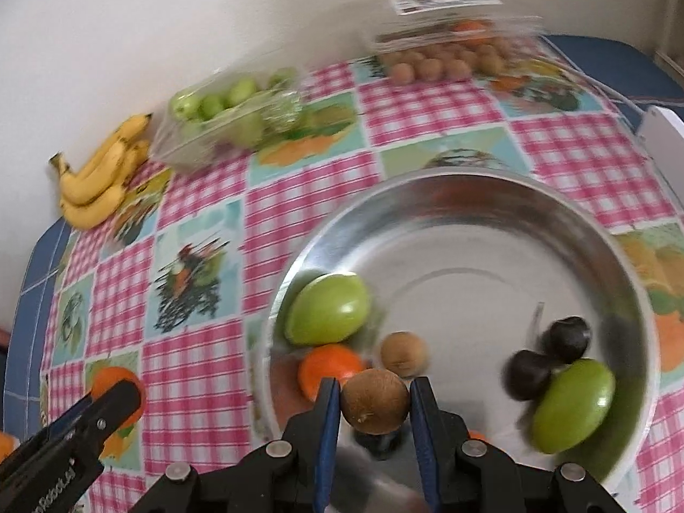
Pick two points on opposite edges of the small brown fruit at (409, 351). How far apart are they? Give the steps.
Real size: about 2.6 cm
Opposite edges: (381, 359), (426, 348)
Size in the image = sqrt((426 - 381)^2 + (359 - 348)^2) = 46 px
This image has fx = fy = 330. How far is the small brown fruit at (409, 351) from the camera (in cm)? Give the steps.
Distance from the camera = focal length * real size / size in the image = 330 * 2.6 / 46 = 18.7 cm
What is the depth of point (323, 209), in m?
0.259
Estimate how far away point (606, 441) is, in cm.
13.9
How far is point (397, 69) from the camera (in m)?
0.289
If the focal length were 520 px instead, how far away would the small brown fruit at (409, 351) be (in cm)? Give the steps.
Distance from the camera = focal length * real size / size in the image = 520 * 2.6 / 46 = 29.4 cm
